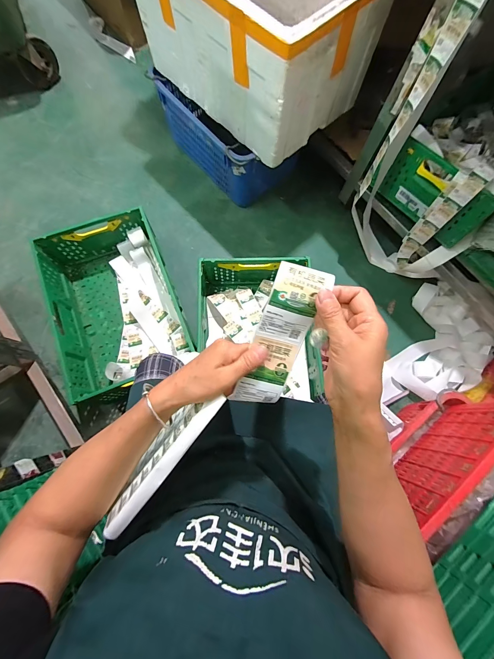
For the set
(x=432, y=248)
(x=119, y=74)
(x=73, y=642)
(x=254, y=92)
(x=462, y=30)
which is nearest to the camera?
(x=73, y=642)

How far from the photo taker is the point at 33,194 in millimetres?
1165

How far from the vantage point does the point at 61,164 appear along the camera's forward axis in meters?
1.245

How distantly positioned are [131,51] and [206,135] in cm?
95.9

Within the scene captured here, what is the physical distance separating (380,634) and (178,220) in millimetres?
1293

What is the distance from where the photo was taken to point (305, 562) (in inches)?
10.83

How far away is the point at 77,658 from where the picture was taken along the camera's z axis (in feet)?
0.611

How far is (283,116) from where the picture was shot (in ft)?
2.550

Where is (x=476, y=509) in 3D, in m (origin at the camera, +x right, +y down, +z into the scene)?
(0.446, 0.351, 0.528)

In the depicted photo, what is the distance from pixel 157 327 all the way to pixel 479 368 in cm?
125.7

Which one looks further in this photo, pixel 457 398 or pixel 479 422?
pixel 457 398

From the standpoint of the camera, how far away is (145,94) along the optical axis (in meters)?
1.410

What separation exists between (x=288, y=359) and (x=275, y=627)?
22.9 cm

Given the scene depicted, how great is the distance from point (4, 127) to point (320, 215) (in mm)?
1597

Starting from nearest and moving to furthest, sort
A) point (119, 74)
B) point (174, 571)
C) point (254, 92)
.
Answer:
point (174, 571)
point (254, 92)
point (119, 74)

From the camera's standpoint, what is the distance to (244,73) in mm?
753

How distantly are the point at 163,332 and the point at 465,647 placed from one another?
1.021 metres

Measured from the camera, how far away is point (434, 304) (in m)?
1.164

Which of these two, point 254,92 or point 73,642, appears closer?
point 73,642

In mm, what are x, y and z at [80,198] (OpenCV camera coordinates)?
(-734, -578, 1198)

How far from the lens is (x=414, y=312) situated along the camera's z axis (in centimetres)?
112.2

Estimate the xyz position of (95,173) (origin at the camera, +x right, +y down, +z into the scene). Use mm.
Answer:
(-692, -714, 1242)
